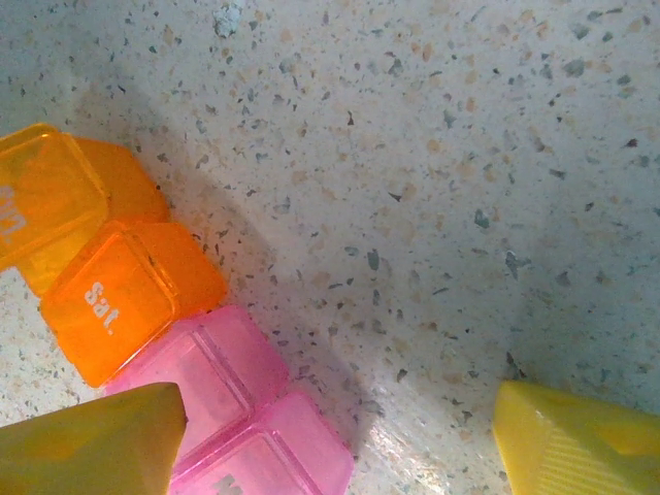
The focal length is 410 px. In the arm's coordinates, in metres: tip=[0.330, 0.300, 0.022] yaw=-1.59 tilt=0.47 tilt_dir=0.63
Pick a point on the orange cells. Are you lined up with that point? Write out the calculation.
Orange cells: at (113, 294)
Spot straight below the gripper: (351, 380)
Offset right in the image ≈ -0.051 m
Offset up in the image ≈ 0.024 m
Image right, in the arm's axes = (cos(yaw), sin(yaw)) = (cos(-1.59), sin(-1.59)) = (-0.019, -1.000)
Image up, in the arm's axes = (-sin(yaw), cos(yaw)) = (1.000, -0.019)
Move = offset right × image right + offset up × image up = -0.051 × (-0.019, -1.000) + 0.024 × (1.000, -0.019) = (0.025, 0.051) m
New position = tip + move = (0.330, 0.300) + (0.025, 0.051) = (0.355, 0.351) m
Distance to move = √(0.025² + 0.051²) = 0.057 m
Lined up (within 0.02 m)? 0.057 ≥ 0.02, so no
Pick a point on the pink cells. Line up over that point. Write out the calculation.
Pink cells: at (237, 402)
Spot straight below the gripper: (351, 380)
Offset right in the image ≈ -0.021 m
Offset up in the image ≈ 0.001 m
Image right, in the arm's axes = (cos(yaw), sin(yaw)) = (cos(-1.59), sin(-1.59)) = (-0.019, -1.000)
Image up, in the arm's axes = (-sin(yaw), cos(yaw)) = (1.000, -0.019)
Move = offset right × image right + offset up × image up = -0.021 × (-0.019, -1.000) + 0.001 × (1.000, -0.019) = (0.001, 0.021) m
New position = tip + move = (0.330, 0.300) + (0.001, 0.021) = (0.331, 0.321) m
Distance to move = √(0.001² + 0.021²) = 0.021 m
Lined up before the move (within 0.02 m)? 0.021 ≥ 0.02, so no
